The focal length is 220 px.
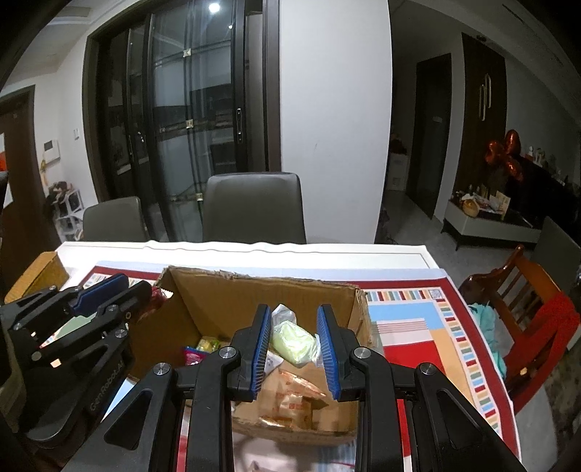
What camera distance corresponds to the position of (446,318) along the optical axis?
0.350 meters

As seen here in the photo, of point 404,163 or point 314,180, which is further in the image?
point 404,163

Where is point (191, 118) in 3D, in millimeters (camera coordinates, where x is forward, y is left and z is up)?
(1120, 642, 821)

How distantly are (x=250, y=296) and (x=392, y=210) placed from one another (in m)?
2.711

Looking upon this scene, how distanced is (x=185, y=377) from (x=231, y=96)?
1.401m

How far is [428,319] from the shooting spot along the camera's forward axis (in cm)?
35.6

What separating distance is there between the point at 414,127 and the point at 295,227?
2.974 metres

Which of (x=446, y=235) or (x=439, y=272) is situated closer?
(x=439, y=272)

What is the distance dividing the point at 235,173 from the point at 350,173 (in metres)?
0.667

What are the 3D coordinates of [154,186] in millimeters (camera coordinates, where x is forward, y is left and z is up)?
(1344, 1008, 457)

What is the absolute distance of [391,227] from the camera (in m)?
2.186

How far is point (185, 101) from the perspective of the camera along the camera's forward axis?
105.1 cm

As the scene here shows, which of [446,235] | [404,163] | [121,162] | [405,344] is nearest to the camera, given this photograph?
[405,344]

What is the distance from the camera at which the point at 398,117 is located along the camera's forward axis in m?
2.773

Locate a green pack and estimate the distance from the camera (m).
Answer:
(293, 343), 0.112 m

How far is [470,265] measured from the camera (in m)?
1.600

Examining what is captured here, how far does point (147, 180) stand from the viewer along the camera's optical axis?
4.605 ft

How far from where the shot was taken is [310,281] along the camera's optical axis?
0.230 metres
